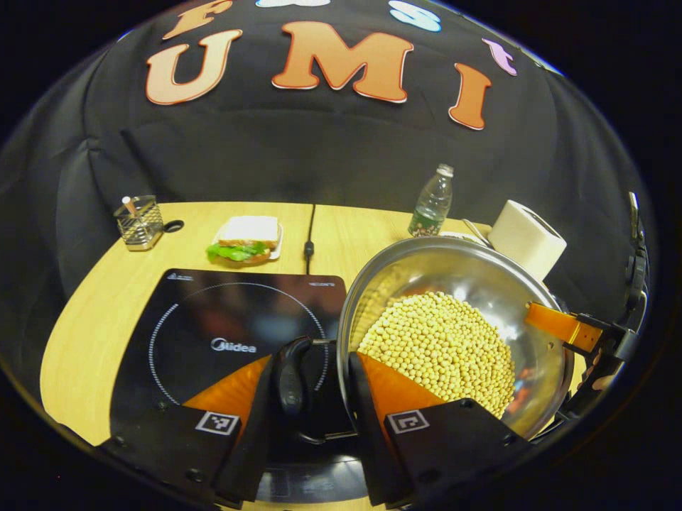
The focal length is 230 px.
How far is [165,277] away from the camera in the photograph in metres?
0.265

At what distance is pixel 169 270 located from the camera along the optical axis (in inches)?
11.04

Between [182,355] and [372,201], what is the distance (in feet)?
2.162

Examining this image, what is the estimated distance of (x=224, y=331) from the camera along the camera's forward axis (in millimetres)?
220

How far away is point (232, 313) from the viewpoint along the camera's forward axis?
0.807ft

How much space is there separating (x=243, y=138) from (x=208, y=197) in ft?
0.799

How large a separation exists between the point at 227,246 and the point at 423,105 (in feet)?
2.203

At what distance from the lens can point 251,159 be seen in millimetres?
555

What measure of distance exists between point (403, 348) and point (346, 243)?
329 millimetres

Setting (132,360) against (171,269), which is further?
(171,269)

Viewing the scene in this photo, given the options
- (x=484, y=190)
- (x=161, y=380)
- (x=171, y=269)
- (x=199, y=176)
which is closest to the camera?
(x=161, y=380)

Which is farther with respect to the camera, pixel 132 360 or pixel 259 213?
pixel 259 213

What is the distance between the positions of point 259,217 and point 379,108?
459 mm

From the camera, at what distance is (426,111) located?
0.506 m

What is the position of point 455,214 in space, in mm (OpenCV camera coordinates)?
(430, -171, 763)

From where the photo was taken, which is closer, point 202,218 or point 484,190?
point 202,218

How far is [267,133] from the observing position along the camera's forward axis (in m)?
0.509

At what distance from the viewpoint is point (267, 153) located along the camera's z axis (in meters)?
0.549

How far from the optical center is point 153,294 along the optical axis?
0.765ft

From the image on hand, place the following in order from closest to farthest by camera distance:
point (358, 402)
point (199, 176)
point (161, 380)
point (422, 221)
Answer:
point (358, 402) → point (161, 380) → point (422, 221) → point (199, 176)

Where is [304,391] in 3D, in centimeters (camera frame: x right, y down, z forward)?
(-1.8, 8.8, 10.7)

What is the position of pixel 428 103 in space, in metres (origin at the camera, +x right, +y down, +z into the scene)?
(0.277, -0.502, 0.487)
